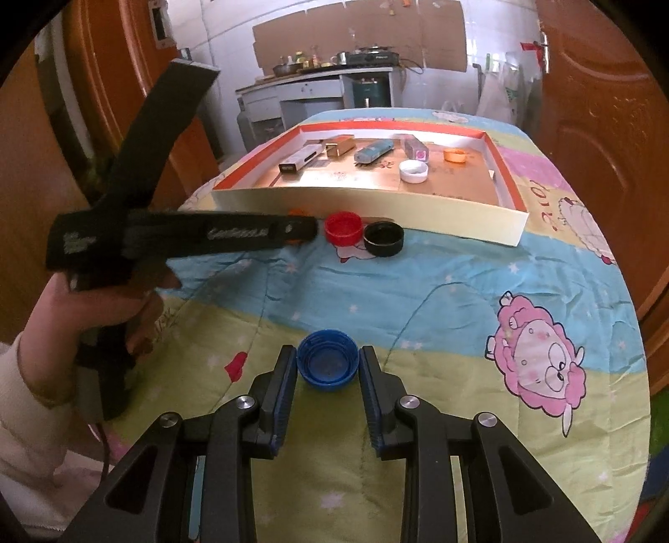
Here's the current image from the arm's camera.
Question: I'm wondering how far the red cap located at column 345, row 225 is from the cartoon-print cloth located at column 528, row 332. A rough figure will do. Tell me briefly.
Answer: Just about 6 inches.

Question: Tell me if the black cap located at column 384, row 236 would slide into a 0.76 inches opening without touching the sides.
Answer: No.

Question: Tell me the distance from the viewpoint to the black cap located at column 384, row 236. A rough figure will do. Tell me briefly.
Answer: 7 inches from the camera.

